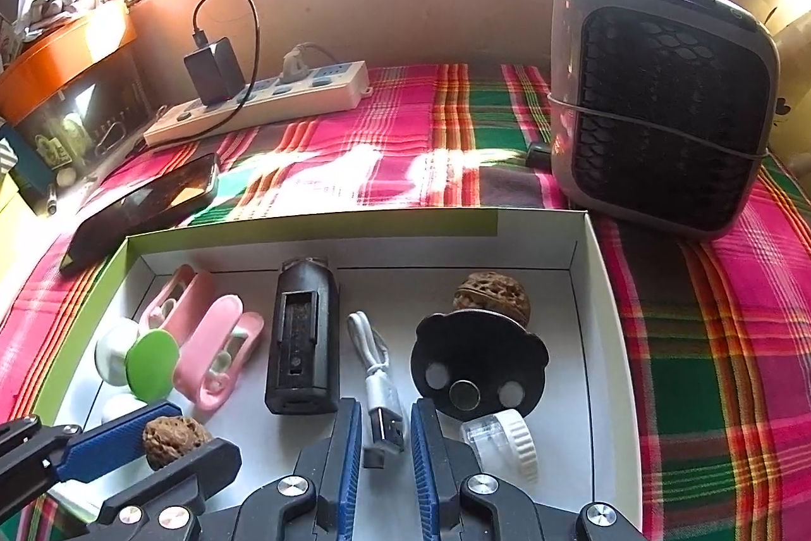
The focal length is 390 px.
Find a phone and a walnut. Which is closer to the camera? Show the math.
Phone: pixel (182, 192), depth: about 25.7 cm
Walnut: pixel (491, 292), depth: about 13.6 cm
Depths: 13.6 < 25.7
Answer: walnut
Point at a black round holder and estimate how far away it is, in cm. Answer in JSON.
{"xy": [477, 363], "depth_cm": 12.4}
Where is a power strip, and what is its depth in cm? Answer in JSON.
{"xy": [329, 89], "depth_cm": 29.7}
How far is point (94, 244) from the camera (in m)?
0.248
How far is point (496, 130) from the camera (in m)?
0.255
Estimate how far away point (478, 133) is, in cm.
25.6
